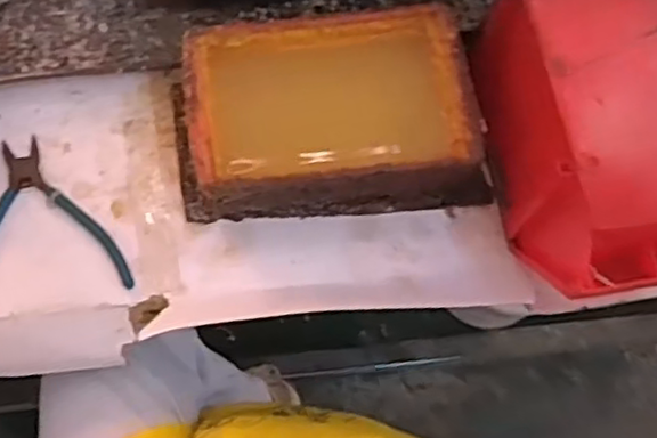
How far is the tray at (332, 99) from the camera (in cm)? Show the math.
Edge pixels: (175, 128), (476, 99)
Actual span ≈ 22.6 cm
Span in the image = √((476 − 175)² + (128 − 99)²) = 302 px
Focal length ≈ 770 px
Depth = focal length × actual span / span in the image = 770 × 22.6 / 302 = 57.6 cm
